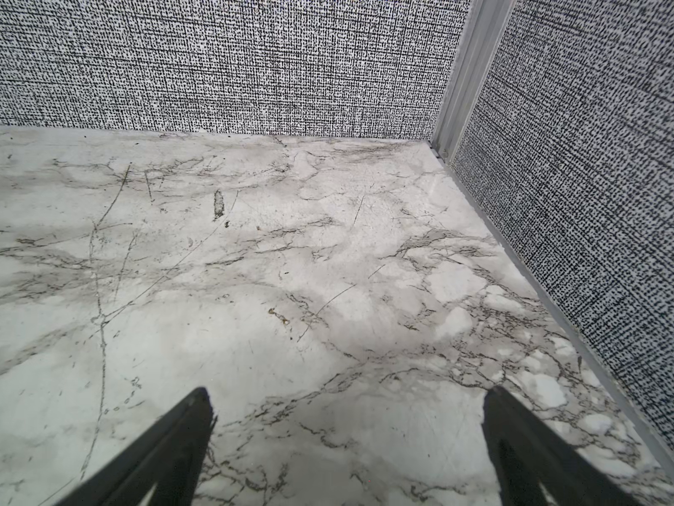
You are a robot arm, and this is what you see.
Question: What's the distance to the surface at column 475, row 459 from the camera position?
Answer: 0.164 m

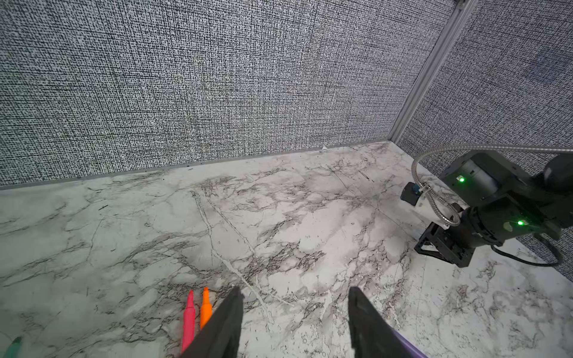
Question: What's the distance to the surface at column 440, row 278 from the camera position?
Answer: 0.416 m

